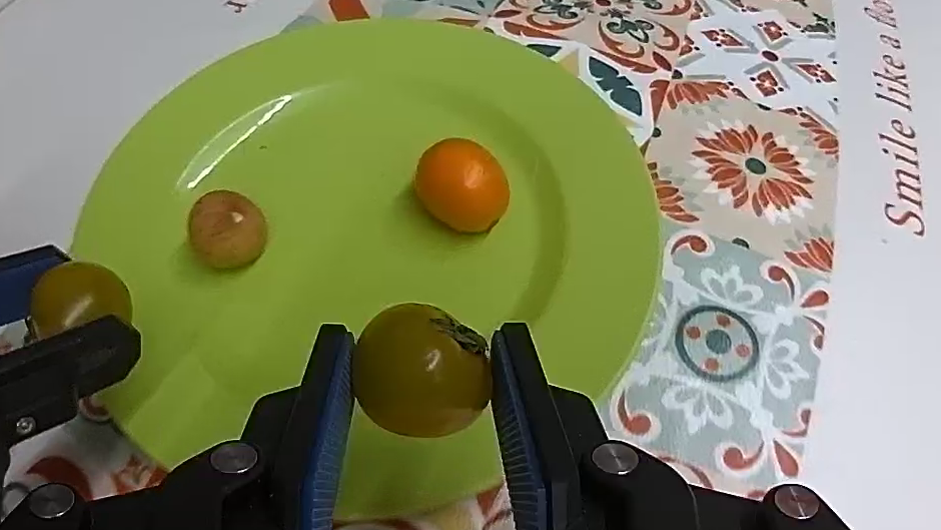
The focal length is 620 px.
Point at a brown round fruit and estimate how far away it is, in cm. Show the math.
Pixel: (226, 228)
Endpoints: (227, 191), (227, 269)
Size in the image = 269 − 191 = 78 px
Actual size ≈ 2.7 cm
Depth = focal length × actual size ÷ size in the image = 620 × 2.7 ÷ 78 = 21.5 cm
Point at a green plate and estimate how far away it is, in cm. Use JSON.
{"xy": [315, 124], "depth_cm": 26.4}
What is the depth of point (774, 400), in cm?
17.6
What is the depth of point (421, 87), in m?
0.27
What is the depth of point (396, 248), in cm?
22.1
